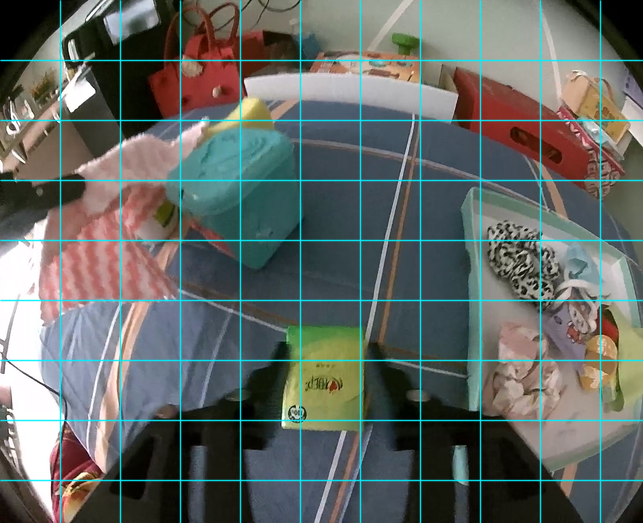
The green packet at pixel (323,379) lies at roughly 11.6 cm from the camera.
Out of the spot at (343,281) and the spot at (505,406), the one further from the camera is the spot at (343,281).
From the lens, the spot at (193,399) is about 15.0 cm away.
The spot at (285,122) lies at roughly 29.7 cm from the camera.
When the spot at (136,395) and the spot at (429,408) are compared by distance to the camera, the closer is the spot at (429,408).
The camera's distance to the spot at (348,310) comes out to 17.4 cm.
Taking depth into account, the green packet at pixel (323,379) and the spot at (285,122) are 33.8 cm apart.
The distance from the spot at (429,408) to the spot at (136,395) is 22.0 cm.
